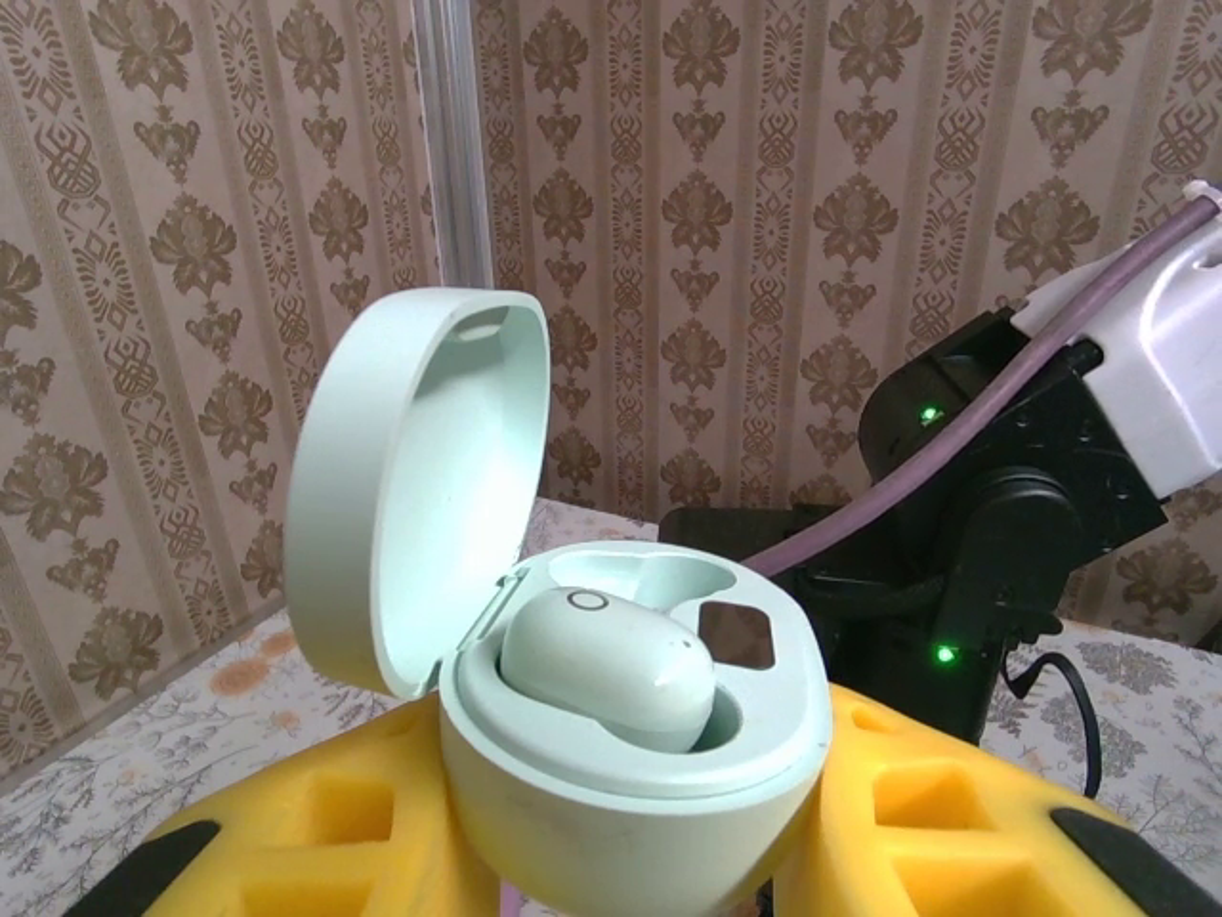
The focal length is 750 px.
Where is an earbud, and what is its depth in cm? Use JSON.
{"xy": [592, 654], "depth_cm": 6.8}
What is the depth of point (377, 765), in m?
0.070
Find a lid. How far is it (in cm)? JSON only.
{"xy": [417, 463], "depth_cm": 8.9}
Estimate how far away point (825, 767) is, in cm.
6.9
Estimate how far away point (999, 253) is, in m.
0.575
